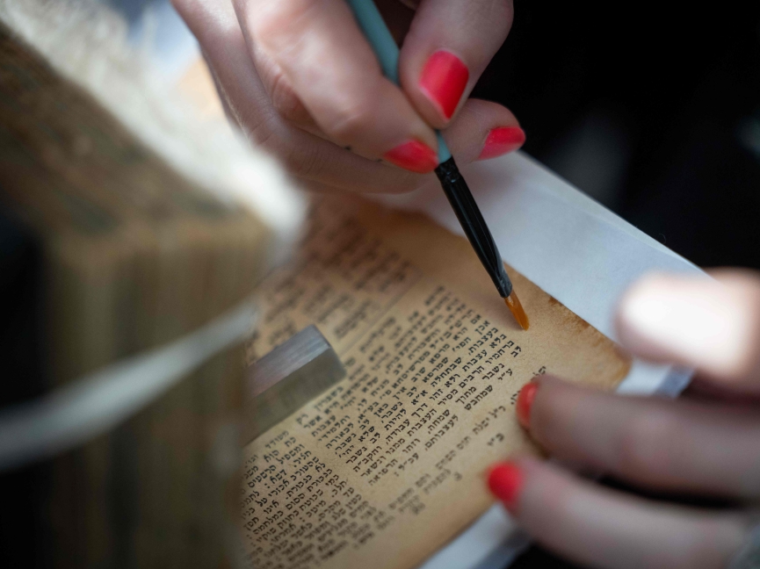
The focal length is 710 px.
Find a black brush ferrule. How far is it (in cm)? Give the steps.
Position in the image: (473, 225)
Edges: (443, 163), (508, 295)
Span in pixels = √((508 − 443)² + (295 − 163)²) = 147 px
Actual span ≈ 2.6 cm
Depth = focal length × actual span ÷ span in pixels = 710 × 2.6 ÷ 147 = 12.6 cm
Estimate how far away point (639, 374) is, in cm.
11.0
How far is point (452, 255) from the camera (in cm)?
13.8
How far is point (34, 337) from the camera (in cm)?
7.0
